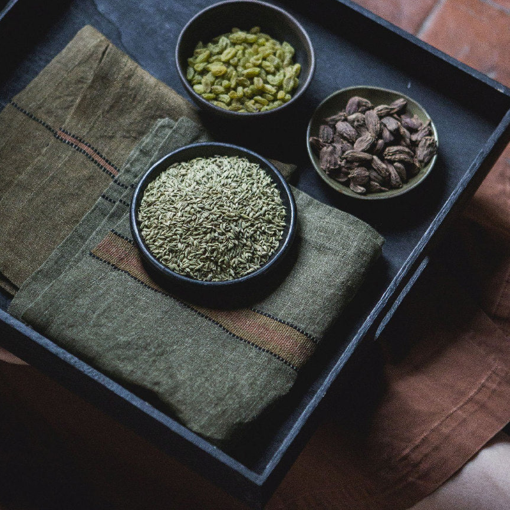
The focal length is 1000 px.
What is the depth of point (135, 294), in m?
0.749
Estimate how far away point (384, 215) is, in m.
0.790
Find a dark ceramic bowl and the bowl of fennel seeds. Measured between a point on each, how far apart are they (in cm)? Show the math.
Dark ceramic bowl: at (223, 286), depth ≈ 73.3 cm
Bowl of fennel seeds: at (214, 223), depth ≈ 75.5 cm
Gap in the image plane ≈ 4.6 cm
Depth gap = 75.5 − 73.3 = 2.2 cm
Total distance = √(gap in the image plane² + depth gap²) = √(4.6² + 2.2²) = 5.1 cm
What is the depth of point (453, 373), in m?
0.806
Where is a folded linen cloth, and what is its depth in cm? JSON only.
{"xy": [49, 157], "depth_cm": 79.1}
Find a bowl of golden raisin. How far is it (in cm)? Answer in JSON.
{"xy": [244, 58], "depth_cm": 81.3}
